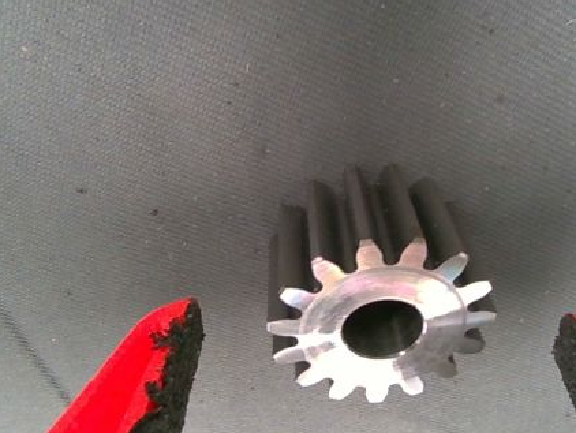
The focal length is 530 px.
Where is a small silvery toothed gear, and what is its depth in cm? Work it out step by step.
Pixel: (374, 303)
Endpoints: (310, 183), (419, 393)
Span in pixels = √((419 − 310)² + (393 − 183)²) = 237 px
Physical span ≈ 4.5 cm
Depth = focal length × physical span / span in pixels = 530 × 4.5 / 237 = 10.1 cm
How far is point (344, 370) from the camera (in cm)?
9.6
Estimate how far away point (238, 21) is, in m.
0.09
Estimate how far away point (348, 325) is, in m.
0.09
